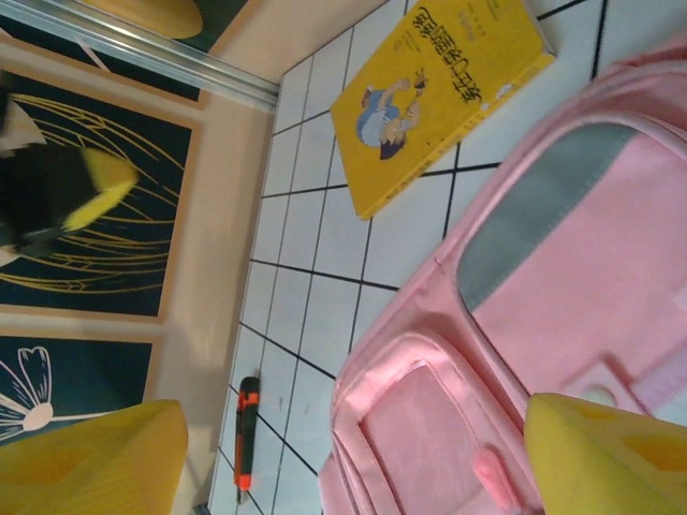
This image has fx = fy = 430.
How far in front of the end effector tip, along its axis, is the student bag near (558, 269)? roughly 97 millimetres
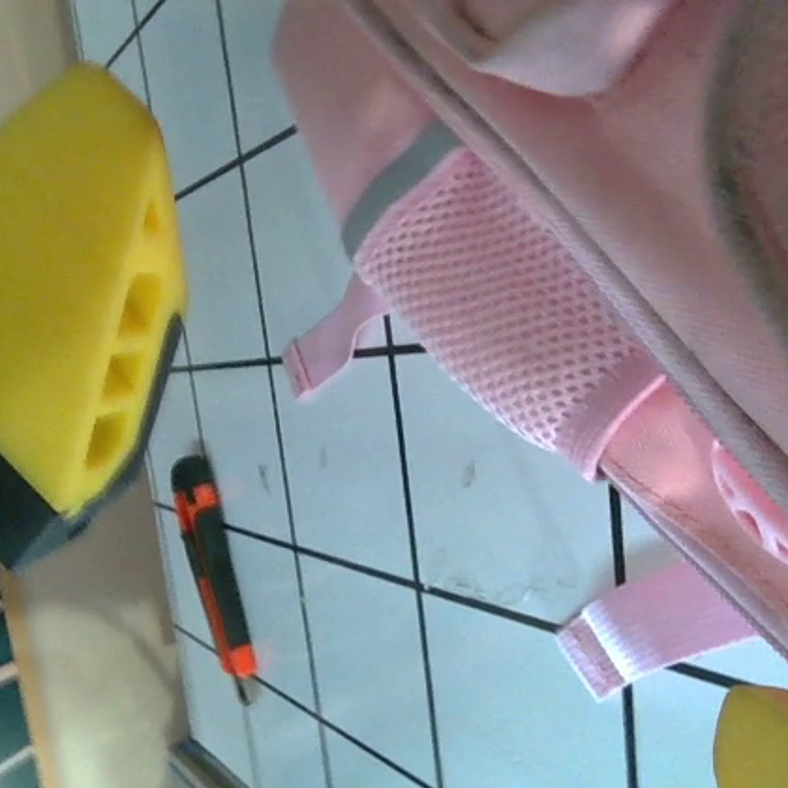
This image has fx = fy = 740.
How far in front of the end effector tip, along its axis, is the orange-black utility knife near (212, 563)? roughly 319 millimetres
